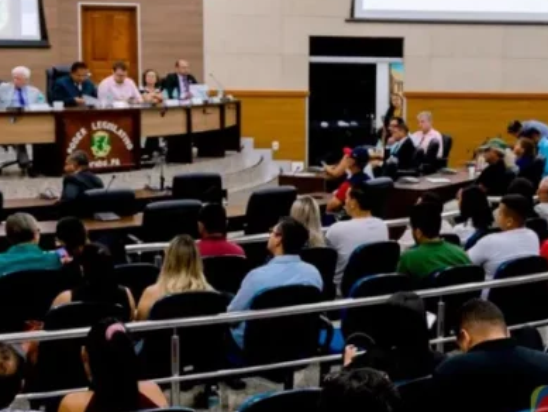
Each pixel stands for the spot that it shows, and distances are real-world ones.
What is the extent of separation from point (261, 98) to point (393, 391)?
46.5 ft

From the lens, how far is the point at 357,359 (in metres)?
3.70

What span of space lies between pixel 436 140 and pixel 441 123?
4.12m

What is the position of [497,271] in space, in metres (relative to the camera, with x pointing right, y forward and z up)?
(1.24, 5.81, -0.36)

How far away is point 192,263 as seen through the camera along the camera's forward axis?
17.1 ft

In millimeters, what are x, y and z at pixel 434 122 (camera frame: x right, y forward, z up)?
(2567, 16768, 1338)

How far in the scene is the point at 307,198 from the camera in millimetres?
6845

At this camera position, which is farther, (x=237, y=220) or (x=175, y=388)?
(x=237, y=220)

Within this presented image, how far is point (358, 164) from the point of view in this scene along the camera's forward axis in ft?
34.5

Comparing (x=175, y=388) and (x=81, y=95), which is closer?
(x=175, y=388)

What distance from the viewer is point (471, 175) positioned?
11.7 m

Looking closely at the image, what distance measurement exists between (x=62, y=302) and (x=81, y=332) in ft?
3.59

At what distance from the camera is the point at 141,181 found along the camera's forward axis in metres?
12.1

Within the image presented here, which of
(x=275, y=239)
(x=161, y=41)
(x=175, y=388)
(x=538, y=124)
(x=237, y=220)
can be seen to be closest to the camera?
(x=175, y=388)

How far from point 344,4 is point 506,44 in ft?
8.73

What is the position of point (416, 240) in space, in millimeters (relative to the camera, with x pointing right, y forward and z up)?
(818, 6044, -198)

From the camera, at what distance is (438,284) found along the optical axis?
5.60 metres

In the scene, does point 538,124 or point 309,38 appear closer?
point 538,124

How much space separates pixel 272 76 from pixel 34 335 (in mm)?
12685

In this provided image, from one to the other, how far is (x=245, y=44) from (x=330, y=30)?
134 cm

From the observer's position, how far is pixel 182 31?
16.4 metres

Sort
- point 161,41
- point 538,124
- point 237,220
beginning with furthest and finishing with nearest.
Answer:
1. point 161,41
2. point 538,124
3. point 237,220

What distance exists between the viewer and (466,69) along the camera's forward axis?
16.7 m
